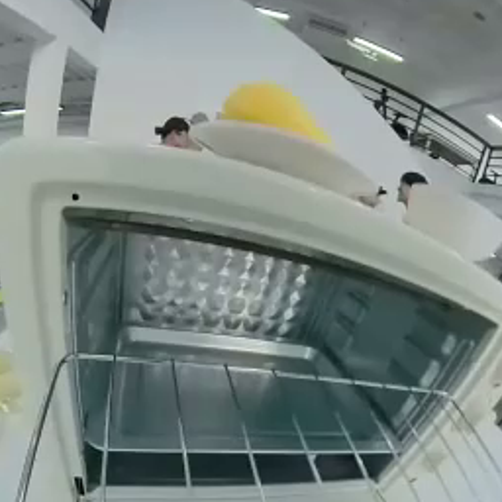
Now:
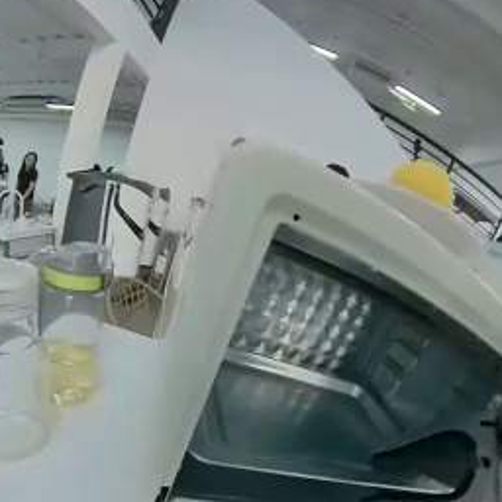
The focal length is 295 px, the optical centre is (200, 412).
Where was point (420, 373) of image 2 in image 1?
[370, 324]
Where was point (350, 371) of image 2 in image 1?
[302, 334]
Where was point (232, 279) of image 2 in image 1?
[36, 275]
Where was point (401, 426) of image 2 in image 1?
[356, 383]
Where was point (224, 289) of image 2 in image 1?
[33, 285]
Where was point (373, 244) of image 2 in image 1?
[171, 194]
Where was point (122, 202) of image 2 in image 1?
hidden
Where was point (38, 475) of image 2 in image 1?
out of view
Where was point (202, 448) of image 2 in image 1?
[105, 435]
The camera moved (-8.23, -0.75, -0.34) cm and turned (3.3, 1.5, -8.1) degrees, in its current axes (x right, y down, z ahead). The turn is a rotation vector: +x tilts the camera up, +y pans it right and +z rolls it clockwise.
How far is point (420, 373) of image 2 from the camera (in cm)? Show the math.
Match in image 1: (370, 324)
Lens distortion: too large to triangulate
Estimated depth ≈ 34.6 cm
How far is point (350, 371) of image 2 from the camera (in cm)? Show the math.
Match in image 1: (302, 334)
Lens distortion: too large to triangulate
Estimated depth ≈ 46.3 cm
